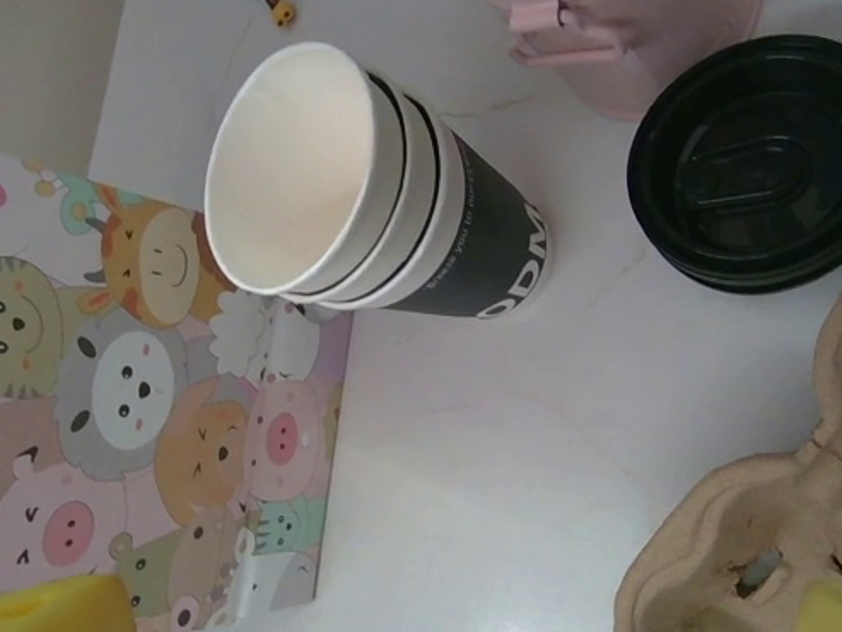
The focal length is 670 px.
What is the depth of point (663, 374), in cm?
29.2
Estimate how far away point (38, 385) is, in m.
0.253
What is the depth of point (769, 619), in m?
0.240
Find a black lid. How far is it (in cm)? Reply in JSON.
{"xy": [762, 161], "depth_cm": 25.1}
